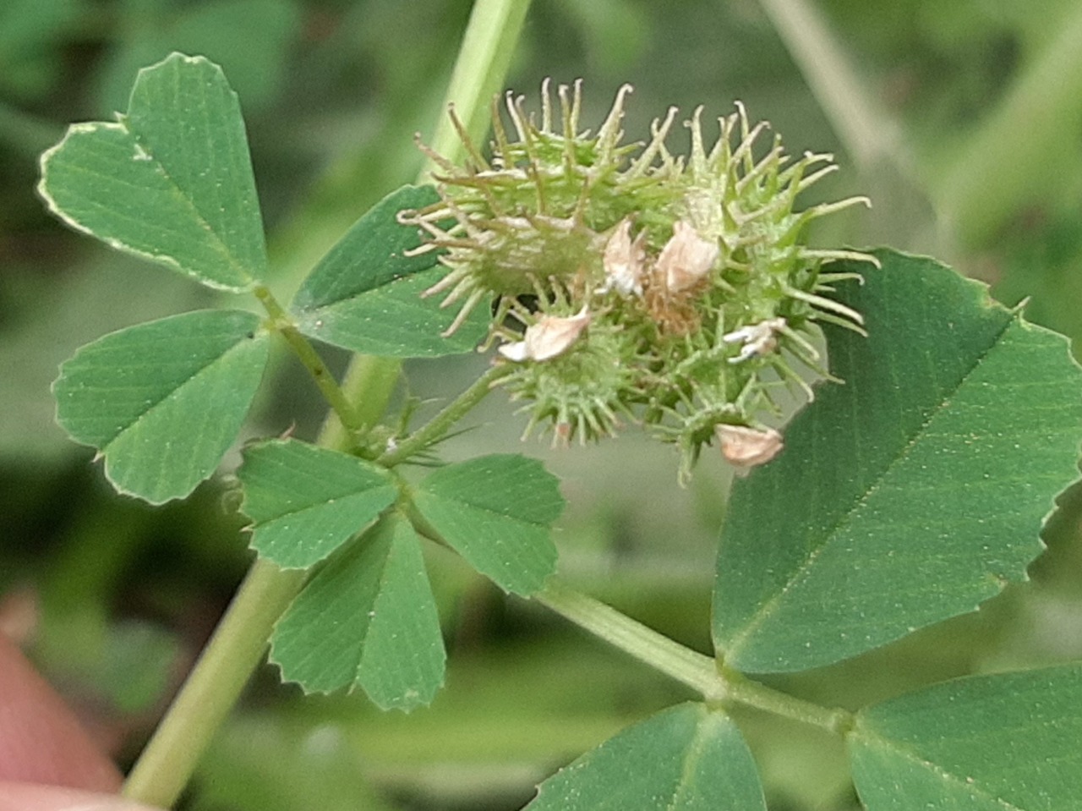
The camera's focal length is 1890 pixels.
> Depth estimate for the leaf midrib at (864,499), please.
6.7 centimetres.
> The leaf midrib at (864,499) — how long is it?
1.6 centimetres.
> What's the camera's distance to the spiny seed pod cluster at (640,271)?
5.9 centimetres.
> i need the depth for the thick green stalk at (212,686)
7.3 centimetres.
> How far should the jaws open to grab the green stem at (684,660)?
0.1 centimetres.
> I need the width of the spiny seed pod cluster at (640,271).
1.5 centimetres.
> The thick green stalk at (212,686) width?
0.2 centimetres.
